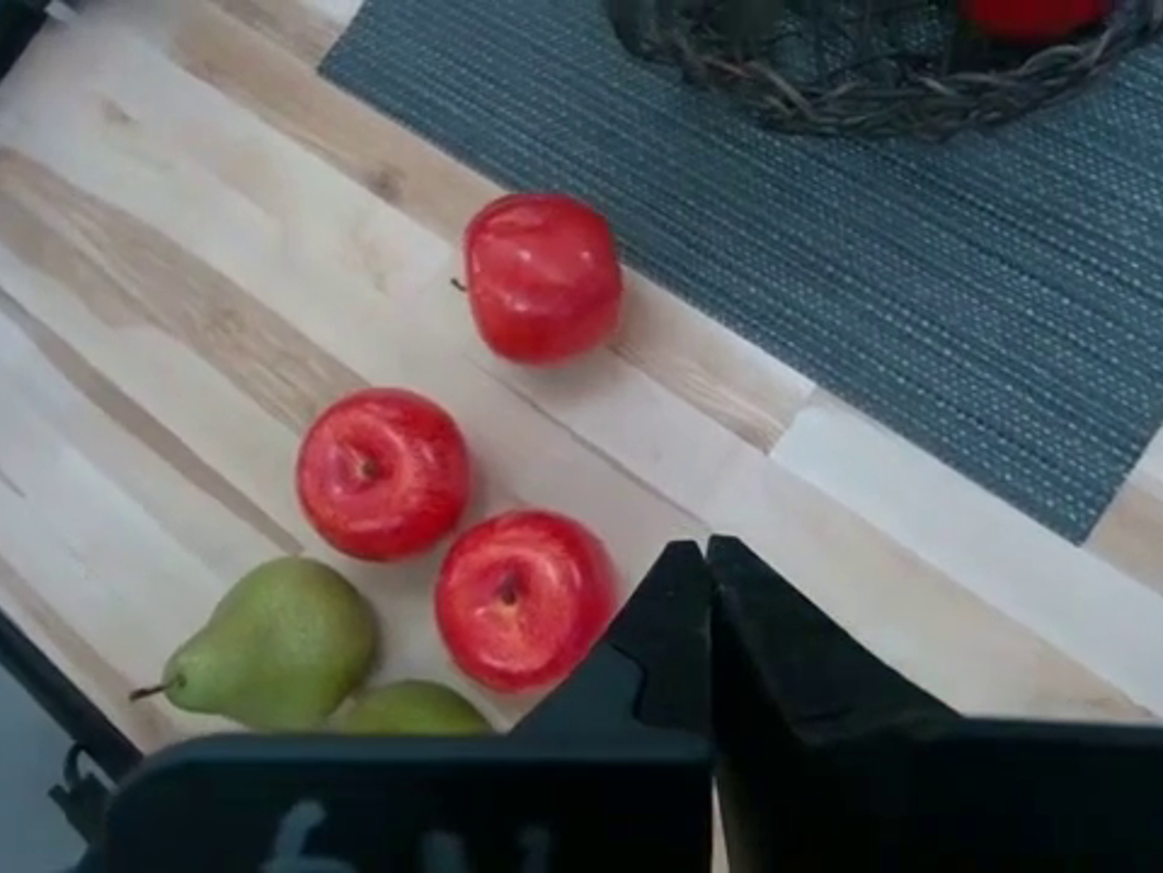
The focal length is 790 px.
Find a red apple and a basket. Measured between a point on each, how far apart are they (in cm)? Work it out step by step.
Red apple: pixel (384, 452), depth ≈ 35.0 cm
Basket: pixel (837, 69), depth ≈ 40.4 cm
Difference in the image plane ≈ 29.2 cm
Depth difference = 40.4 - 35.0 = 5.4 cm
Straight-line distance = sqrt(difference in the image plane^2 + depth difference^2) = sqrt(29.2^2 + 5.4^2) = 29.7 cm
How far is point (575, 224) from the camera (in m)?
0.360
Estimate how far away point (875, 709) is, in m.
0.062
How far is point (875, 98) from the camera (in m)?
0.300
